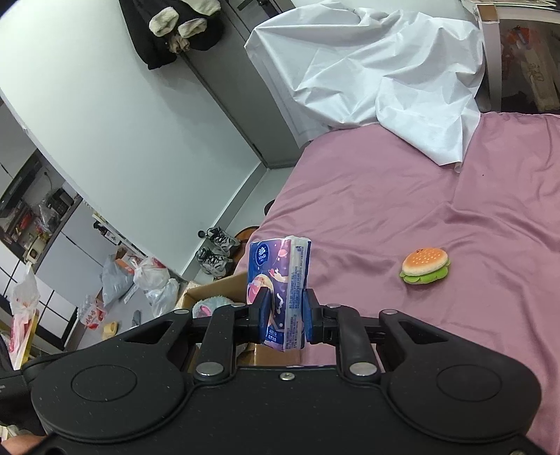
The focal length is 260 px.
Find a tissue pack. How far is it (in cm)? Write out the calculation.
Pixel: (279, 263)
Edges: (273, 347), (280, 238)
Apparent span = √((280 − 273)² + (347 − 238)²) = 109 px
Physical span ≈ 6.0 cm
Depth = focal length × physical span ÷ apparent span = 260 × 6.0 ÷ 109 = 14.3 cm
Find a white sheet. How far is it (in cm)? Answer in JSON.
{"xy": [333, 65], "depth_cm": 60.0}
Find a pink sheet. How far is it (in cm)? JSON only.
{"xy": [368, 200], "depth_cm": 41.9}
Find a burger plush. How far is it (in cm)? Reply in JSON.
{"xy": [424, 266], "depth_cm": 26.1}
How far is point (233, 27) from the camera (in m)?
0.931
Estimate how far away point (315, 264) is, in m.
0.389
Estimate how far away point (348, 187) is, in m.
0.464
